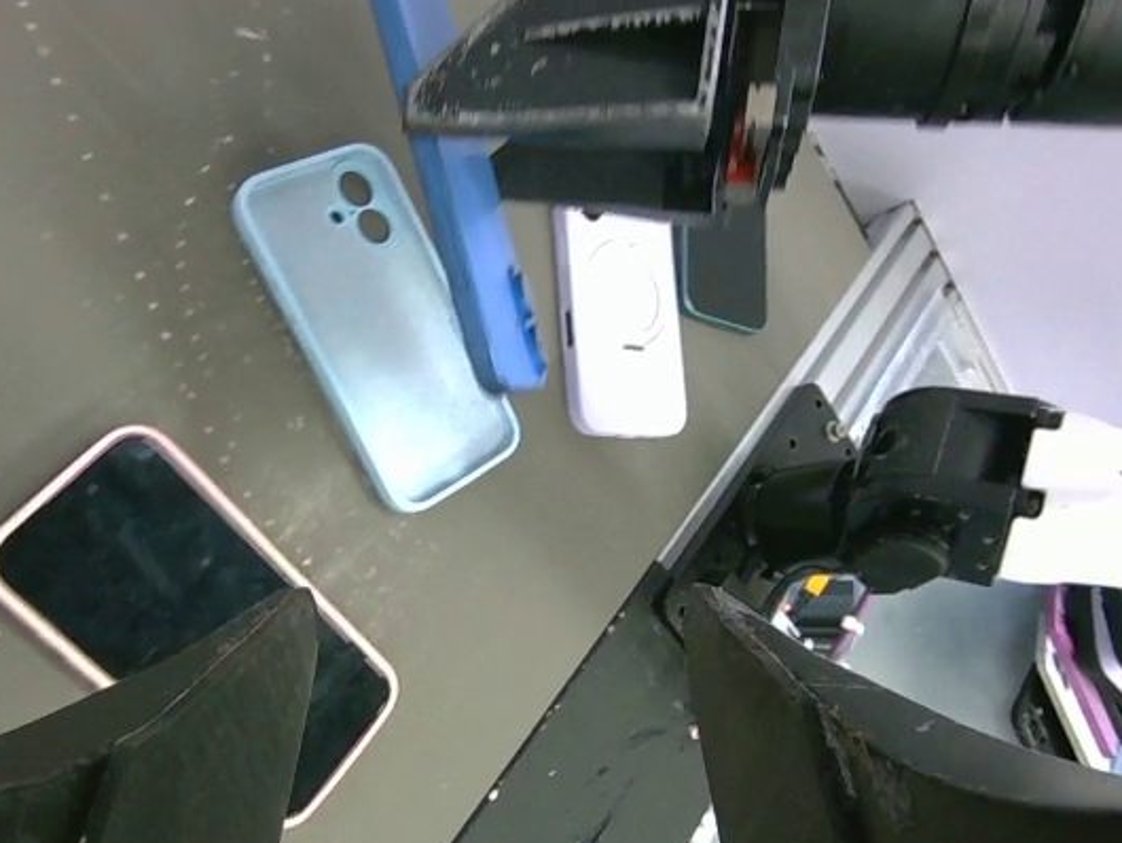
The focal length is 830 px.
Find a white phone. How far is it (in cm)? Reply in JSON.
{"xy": [614, 259], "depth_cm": 43.2}
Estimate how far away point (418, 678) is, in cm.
35.8
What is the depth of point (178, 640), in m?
0.29
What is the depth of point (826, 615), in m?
0.52
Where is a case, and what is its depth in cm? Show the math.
Location: (365, 301)
Endpoints: (296, 163), (467, 484)
Apparent size = sqrt((467 - 296)^2 + (484 - 163)^2) = 364 px
Physical size: about 15.3 cm
Depth = focal length * physical size / apparent size = 830 * 15.3 / 364 = 34.9 cm
